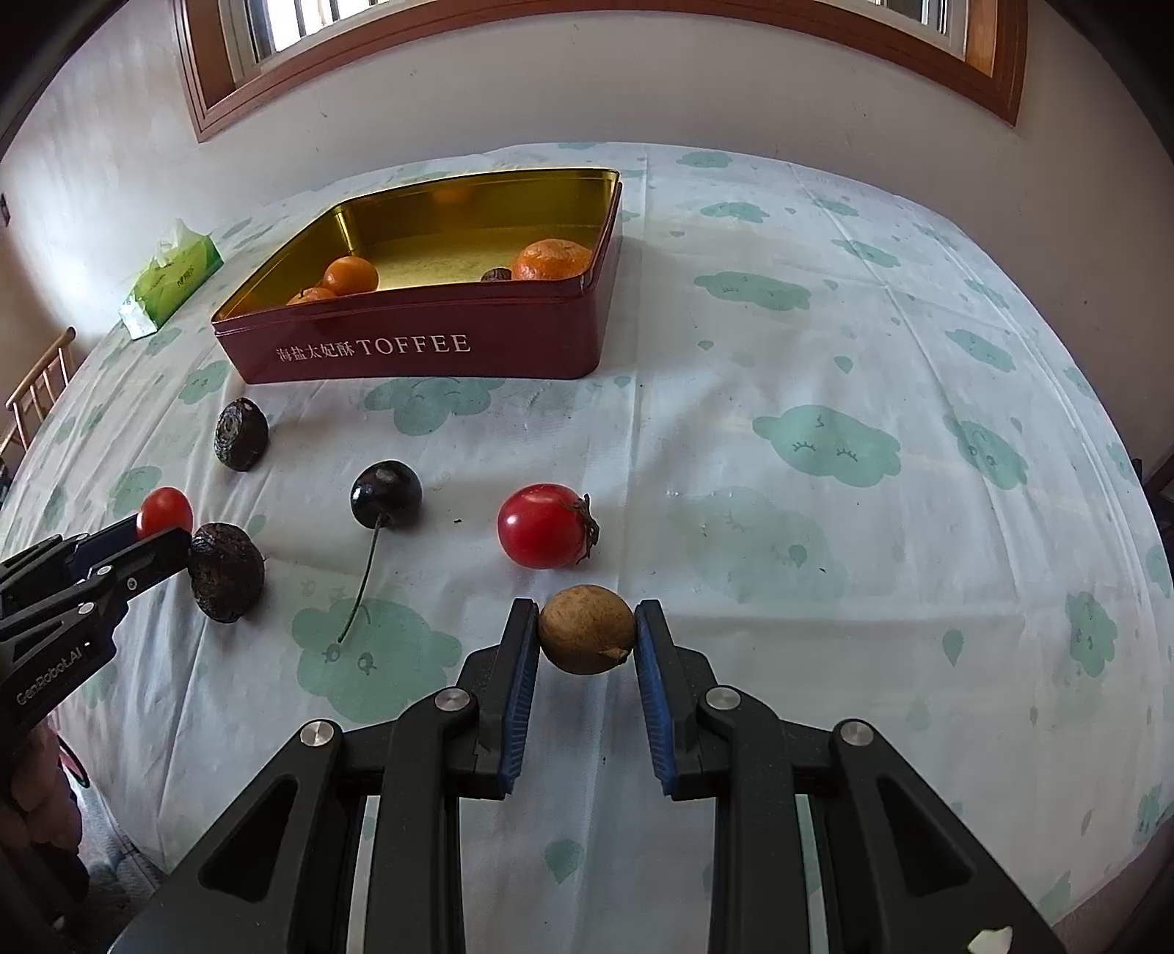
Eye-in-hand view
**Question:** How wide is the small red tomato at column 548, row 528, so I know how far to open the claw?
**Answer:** ~1.2 inches

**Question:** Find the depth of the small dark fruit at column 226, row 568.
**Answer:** ~5.1 inches

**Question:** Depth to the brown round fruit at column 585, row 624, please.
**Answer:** ~4.3 inches

